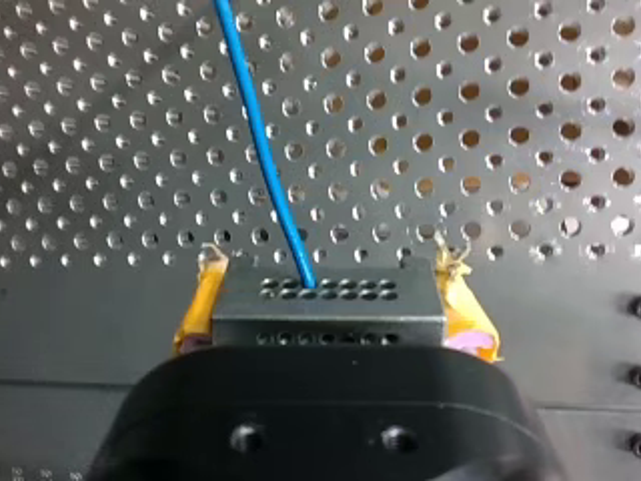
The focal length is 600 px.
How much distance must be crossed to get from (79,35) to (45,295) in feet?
0.462

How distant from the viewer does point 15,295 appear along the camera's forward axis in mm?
342

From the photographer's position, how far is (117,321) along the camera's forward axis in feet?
1.065

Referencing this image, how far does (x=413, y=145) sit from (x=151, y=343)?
17.2cm

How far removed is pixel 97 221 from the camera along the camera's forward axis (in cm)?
32.3

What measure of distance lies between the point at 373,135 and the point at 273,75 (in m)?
0.056

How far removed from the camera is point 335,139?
0.279m

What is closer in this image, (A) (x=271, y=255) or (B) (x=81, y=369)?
(A) (x=271, y=255)

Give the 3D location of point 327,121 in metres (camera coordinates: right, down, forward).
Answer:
(0.003, -0.055, 0.279)

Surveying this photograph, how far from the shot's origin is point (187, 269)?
1.015 feet

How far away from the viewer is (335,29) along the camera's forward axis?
0.272 m

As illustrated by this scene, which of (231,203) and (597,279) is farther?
(231,203)

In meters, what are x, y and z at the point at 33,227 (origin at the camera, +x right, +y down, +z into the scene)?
(-0.159, -0.007, 0.335)

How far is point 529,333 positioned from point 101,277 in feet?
0.720

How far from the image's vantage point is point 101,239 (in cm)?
32.1

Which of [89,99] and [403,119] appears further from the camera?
[89,99]

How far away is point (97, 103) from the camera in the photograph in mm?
311

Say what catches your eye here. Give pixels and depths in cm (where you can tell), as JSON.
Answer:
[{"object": "connector", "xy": [329, 307], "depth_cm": 11.1}, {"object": "blue cable", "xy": [269, 151]}]
